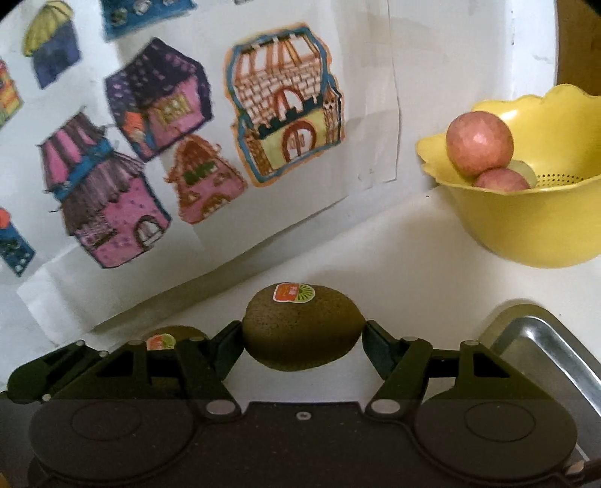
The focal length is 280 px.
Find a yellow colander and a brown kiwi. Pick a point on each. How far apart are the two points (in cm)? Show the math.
Yellow colander: at (539, 236), depth ≈ 13.0 cm
Brown kiwi: at (289, 336), depth ≈ 10.5 cm
Offset in the image plane ≈ 16.0 cm
Depth offset = 13.0 − 10.5 = 2.5 cm
Total distance = √(offset in the image plane² + depth offset²) = √(16.0² + 2.5²) = 16.2 cm
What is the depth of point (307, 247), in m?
0.249
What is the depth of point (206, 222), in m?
0.187
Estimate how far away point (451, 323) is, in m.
0.179
